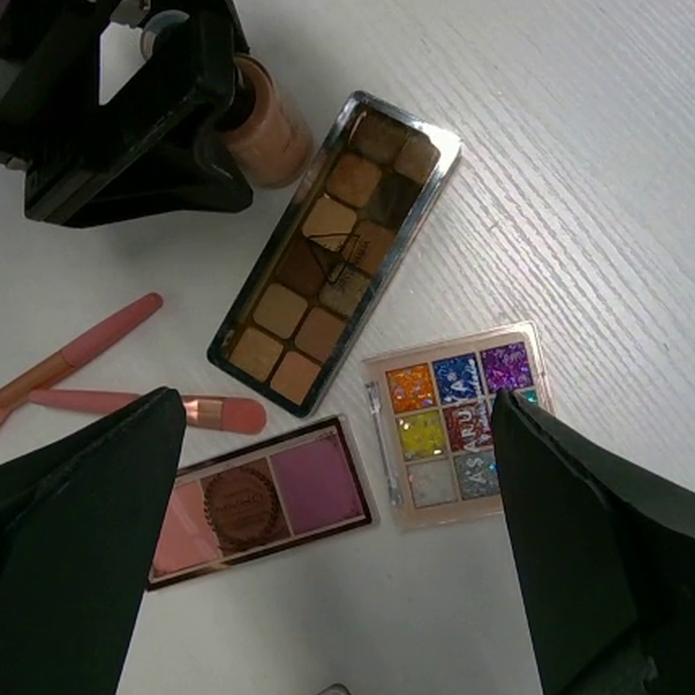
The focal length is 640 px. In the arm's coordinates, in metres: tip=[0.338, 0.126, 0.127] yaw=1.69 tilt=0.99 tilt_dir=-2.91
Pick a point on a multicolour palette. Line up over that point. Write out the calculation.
Multicolour palette: pixel (457, 425)
Spot straight below the gripper: (394, 401)
Error right in the image ≈ 0.025 m
Error up in the image ≈ -0.009 m
Image right, in the arm's axes = (cos(yaw), sin(yaw)) = (cos(1.69), sin(1.69)) = (-0.119, 0.993)
Image up, in the arm's axes = (-sin(yaw), cos(yaw)) = (-0.993, -0.119)
Move = error right × image right + error up × image up = 0.025 × (-0.119, 0.993) + (-0.009) × (-0.993, -0.119) = (0.006, 0.026) m
Goal = tip + move = (0.338, 0.126) + (0.006, 0.026) = (0.344, 0.152) m
Length of the move = √(0.006² + 0.026²) = 0.027 m
Lined up before moving (within 0.02 m)? 0.027 ≥ 0.02, so no
